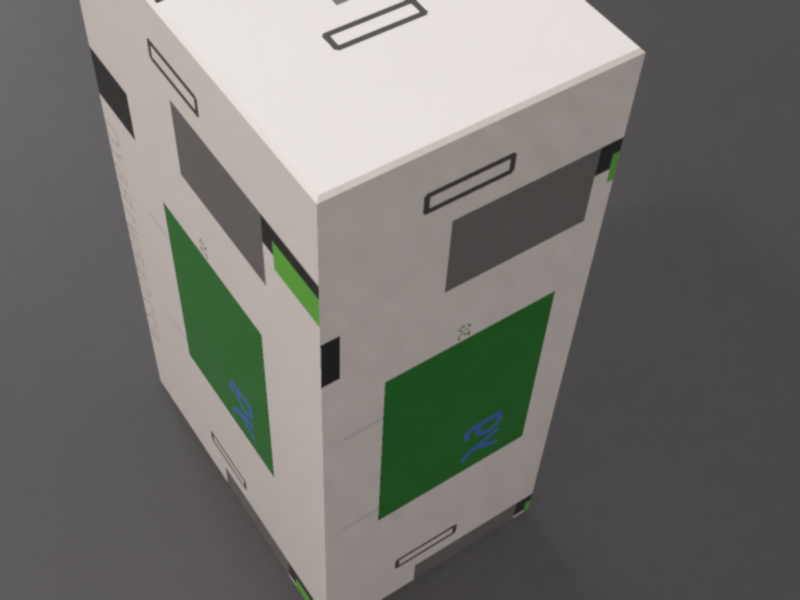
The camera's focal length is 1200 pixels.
i need the depth for pixel column 39, row 285
Measure in inches.
14.6 inches.
i need the depth for pixel column 728, row 174
Measure in inches.
16.2 inches.
i need the depth for pixel column 365, row 393
Measure in inches.
9.0 inches.
i need the depth for pixel column 505, row 128
Measure in inches.
7.6 inches.
i need the depth for pixel column 510, row 434
Measure in inches.
11.2 inches.
